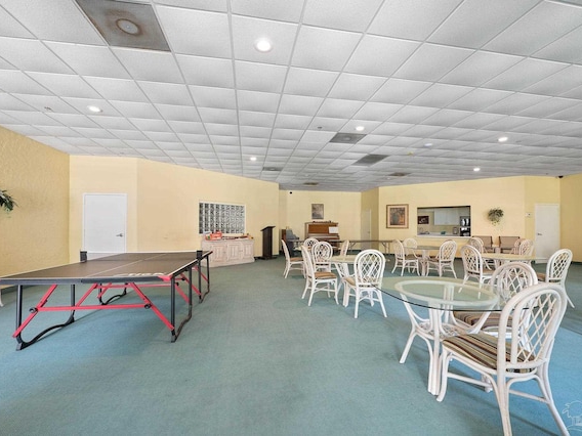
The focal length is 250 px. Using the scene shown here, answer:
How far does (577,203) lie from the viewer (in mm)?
8197

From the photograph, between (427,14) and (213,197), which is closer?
(427,14)

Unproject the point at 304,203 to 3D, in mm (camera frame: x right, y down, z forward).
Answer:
(673, -728, 12193)

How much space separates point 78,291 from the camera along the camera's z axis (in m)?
4.88

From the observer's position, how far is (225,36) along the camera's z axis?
2342 millimetres

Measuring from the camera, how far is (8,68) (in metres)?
2.84

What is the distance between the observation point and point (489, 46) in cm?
244

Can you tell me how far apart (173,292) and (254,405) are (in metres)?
1.51

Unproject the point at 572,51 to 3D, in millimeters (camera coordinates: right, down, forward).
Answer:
(2801, -1659, 2477)

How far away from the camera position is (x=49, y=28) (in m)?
2.27

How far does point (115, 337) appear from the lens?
9.27ft

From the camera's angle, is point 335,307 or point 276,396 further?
point 335,307

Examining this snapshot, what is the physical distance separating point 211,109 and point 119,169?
4097 mm

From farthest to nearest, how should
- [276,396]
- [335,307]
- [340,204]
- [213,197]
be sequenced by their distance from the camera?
1. [340,204]
2. [213,197]
3. [335,307]
4. [276,396]

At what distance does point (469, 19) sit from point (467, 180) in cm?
893

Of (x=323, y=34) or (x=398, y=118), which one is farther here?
(x=398, y=118)

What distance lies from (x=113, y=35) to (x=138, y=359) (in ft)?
10.1

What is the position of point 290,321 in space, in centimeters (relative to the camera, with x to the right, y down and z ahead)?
(-1, 135, 325)

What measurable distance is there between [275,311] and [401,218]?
27.7 feet

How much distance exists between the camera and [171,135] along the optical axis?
4931mm

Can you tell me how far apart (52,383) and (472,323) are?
3469 millimetres

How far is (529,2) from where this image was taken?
196 centimetres

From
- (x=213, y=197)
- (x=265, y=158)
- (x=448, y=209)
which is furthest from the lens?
(x=448, y=209)
